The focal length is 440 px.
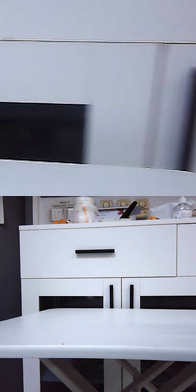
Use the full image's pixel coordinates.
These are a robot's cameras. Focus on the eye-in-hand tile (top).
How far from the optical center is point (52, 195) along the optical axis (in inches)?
15.45

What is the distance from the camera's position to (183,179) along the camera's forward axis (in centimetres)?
44.6

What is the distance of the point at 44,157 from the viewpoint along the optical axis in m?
0.513

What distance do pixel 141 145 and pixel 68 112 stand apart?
0.093 m

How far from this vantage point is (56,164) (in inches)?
17.60

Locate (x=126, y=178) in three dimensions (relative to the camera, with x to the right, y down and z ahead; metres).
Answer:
(0.028, 0.079, 0.435)

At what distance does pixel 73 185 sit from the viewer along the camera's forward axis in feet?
1.348

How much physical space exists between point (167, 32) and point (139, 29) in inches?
1.11

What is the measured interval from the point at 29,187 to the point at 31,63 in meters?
0.141

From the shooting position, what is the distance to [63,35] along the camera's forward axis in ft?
1.529

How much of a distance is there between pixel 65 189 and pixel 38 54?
0.152 meters

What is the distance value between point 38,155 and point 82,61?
4.90 inches

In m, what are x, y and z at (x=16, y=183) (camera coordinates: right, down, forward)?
(-0.076, 0.081, 0.406)

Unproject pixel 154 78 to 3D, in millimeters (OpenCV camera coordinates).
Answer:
(59, -21, 489)

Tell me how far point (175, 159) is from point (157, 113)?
2.41 inches

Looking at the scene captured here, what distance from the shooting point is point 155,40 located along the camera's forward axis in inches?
18.73

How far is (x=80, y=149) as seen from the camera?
0.513 metres

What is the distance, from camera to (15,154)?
1.665ft
